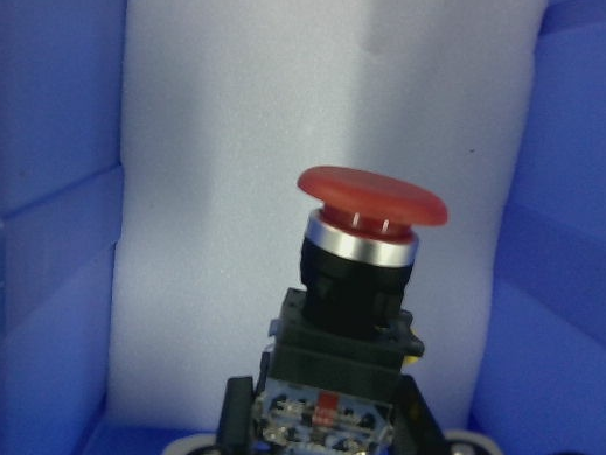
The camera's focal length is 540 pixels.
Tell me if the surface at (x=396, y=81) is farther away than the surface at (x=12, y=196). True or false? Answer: True.
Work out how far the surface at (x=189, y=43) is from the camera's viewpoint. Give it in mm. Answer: In this image, the depth of the surface at (x=189, y=43) is roughly 222 mm.
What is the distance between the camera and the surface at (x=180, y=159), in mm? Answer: The surface at (x=180, y=159) has a depth from the camera of 231 mm.
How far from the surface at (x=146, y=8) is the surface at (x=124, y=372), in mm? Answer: The distance from the surface at (x=124, y=372) to the surface at (x=146, y=8) is 161 mm.
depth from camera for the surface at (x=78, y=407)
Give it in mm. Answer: The picture puts the surface at (x=78, y=407) at a depth of 210 mm.
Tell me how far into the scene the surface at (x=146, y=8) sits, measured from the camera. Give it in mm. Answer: The scene depth at the surface at (x=146, y=8) is 217 mm.
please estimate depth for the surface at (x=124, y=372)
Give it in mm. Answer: From the viewpoint of this photo, the surface at (x=124, y=372) is 249 mm away.
